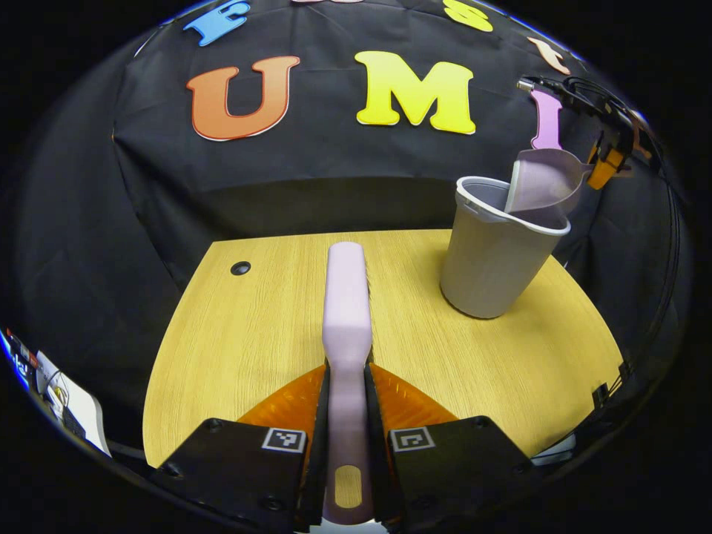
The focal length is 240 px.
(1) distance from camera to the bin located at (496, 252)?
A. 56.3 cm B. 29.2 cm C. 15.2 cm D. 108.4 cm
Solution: B. 29.2 cm
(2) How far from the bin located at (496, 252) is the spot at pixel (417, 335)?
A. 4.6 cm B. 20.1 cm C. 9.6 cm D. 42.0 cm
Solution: B. 20.1 cm
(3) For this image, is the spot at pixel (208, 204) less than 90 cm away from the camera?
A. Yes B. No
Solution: A. Yes
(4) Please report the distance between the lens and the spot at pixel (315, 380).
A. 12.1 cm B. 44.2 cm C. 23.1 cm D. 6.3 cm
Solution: A. 12.1 cm
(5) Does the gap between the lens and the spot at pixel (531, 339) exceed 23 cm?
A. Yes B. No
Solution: A. Yes
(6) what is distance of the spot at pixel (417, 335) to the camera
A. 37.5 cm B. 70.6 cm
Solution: A. 37.5 cm
